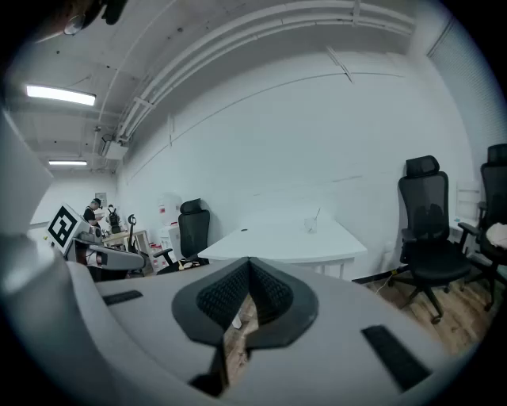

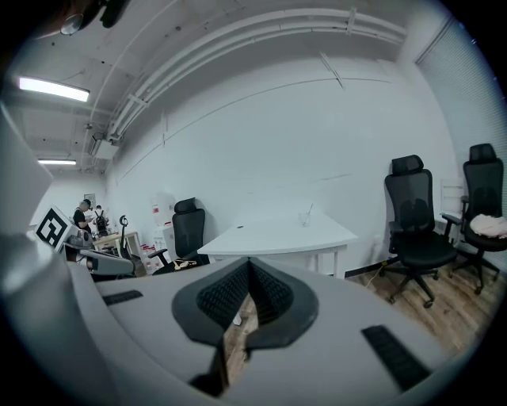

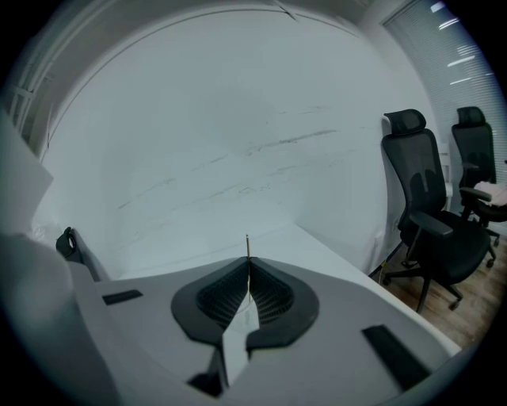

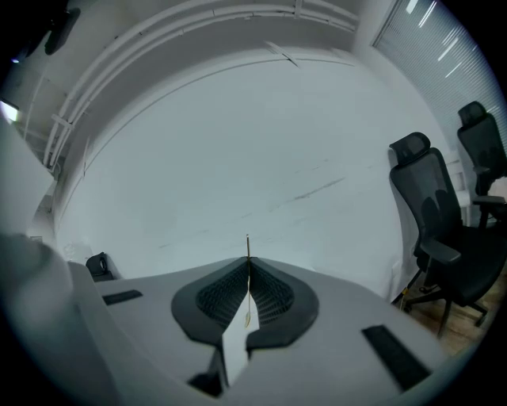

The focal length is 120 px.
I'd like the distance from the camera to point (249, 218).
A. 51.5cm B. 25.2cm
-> A
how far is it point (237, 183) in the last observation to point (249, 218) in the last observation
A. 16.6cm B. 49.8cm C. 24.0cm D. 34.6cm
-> A
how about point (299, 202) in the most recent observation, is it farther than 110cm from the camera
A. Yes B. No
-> B
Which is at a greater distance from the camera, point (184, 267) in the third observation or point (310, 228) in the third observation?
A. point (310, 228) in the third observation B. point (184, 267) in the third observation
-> A
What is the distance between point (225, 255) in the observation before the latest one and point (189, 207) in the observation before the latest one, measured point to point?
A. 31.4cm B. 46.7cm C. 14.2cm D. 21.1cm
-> D
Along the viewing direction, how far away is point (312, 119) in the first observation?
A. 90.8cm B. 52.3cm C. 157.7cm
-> A
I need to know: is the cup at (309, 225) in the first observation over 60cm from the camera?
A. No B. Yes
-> B
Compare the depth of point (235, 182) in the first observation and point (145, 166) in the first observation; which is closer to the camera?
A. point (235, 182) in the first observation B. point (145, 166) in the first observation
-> A
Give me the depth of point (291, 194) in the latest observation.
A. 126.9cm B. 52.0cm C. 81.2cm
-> B
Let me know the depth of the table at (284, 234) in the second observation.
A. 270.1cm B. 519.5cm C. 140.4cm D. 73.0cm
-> D
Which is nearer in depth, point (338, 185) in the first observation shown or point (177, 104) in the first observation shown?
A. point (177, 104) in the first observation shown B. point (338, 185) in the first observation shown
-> B
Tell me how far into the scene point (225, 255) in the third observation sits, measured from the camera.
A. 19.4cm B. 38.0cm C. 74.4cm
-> B
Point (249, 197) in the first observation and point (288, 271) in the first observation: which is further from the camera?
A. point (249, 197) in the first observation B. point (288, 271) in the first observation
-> A
